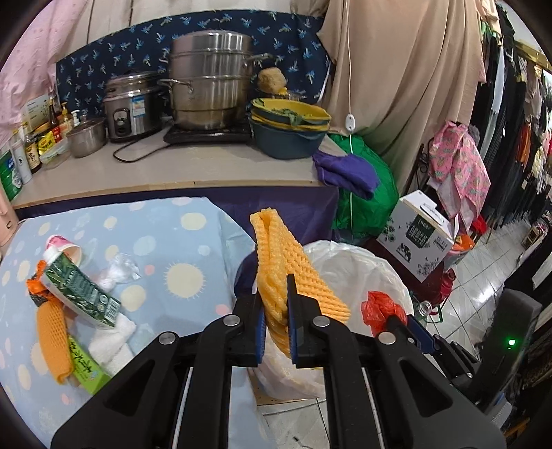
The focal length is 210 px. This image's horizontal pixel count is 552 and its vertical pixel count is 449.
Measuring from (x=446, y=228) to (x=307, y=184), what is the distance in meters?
0.55

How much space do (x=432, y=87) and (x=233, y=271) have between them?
43.08 inches

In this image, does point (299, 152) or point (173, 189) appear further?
point (299, 152)

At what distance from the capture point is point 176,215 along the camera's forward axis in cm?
40.1

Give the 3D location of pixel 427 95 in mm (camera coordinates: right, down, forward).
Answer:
(684, -582, 642)

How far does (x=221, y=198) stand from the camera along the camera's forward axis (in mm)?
592

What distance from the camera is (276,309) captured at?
0.10 m

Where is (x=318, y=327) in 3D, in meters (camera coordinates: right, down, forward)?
(0.016, 0.039, 0.072)

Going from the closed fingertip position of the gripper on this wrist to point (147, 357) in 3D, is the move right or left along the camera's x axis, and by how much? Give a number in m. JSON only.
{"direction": "left", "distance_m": 0.043}

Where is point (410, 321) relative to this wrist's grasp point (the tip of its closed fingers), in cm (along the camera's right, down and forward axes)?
(14.5, 7.0, 4.7)

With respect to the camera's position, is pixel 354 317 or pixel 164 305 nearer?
pixel 164 305

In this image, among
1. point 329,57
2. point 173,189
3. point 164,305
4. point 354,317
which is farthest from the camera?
point 329,57

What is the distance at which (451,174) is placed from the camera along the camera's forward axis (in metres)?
0.71

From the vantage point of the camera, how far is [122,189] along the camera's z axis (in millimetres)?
407

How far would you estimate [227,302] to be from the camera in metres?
0.29

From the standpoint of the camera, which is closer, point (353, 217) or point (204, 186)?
point (204, 186)

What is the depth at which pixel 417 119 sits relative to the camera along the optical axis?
2.447 ft

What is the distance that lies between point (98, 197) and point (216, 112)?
417mm

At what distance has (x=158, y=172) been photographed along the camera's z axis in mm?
462

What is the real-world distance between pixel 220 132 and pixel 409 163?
90.3 centimetres

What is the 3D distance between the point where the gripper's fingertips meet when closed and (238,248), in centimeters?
40.5

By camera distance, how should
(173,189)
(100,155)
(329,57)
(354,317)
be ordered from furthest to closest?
(329,57) → (100,155) → (173,189) → (354,317)

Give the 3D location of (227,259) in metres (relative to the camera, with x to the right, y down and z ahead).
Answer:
(-0.093, 0.067, 0.390)

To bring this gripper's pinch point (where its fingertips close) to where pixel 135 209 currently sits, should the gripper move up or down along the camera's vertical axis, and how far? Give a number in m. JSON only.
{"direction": "up", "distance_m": 0.068}

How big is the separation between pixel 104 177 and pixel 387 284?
712 mm

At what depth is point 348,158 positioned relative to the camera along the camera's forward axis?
0.56m

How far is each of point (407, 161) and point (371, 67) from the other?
501mm
